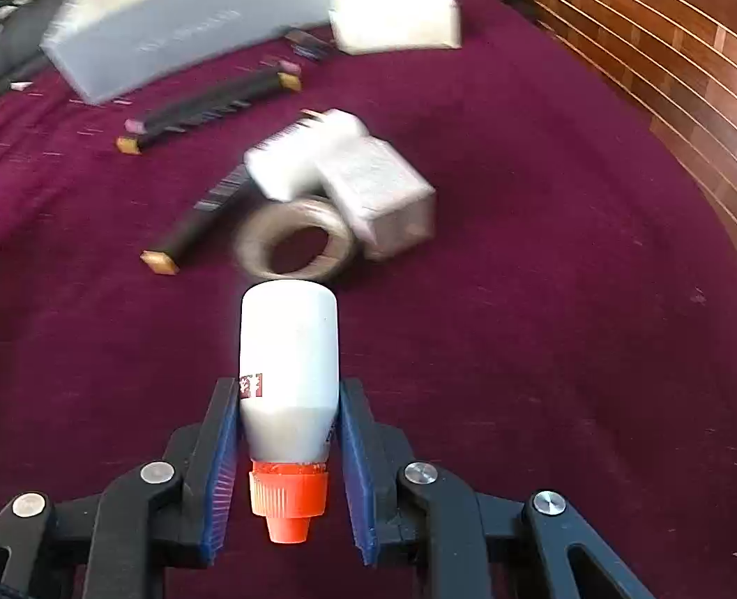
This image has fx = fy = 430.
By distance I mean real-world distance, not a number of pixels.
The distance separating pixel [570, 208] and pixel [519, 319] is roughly 0.08 m.
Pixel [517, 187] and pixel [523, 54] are 0.16 m apart.
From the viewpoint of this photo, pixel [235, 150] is 0.27 m away.
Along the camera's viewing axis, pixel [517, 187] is 0.22 m out.
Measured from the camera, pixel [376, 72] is 0.30 m away.
